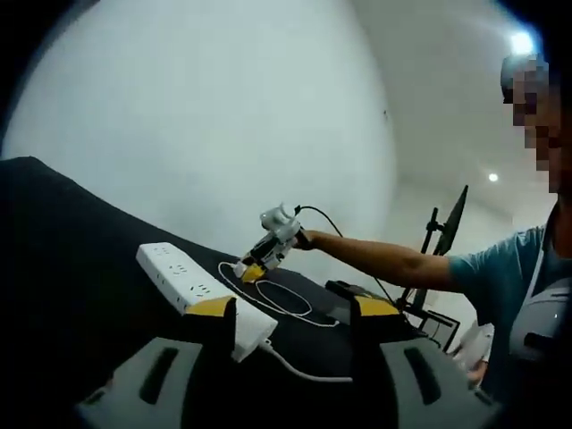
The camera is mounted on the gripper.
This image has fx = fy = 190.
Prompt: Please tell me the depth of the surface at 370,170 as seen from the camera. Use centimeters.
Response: Around 131.2 cm.

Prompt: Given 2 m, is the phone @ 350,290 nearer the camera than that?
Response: Yes.

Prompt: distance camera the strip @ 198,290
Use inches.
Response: Around 7.3 in.

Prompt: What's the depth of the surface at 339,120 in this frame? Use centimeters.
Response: Around 86.3 cm.

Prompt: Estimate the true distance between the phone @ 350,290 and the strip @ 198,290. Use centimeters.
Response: Around 140.6 cm.

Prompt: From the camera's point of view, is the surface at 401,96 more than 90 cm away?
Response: Yes.

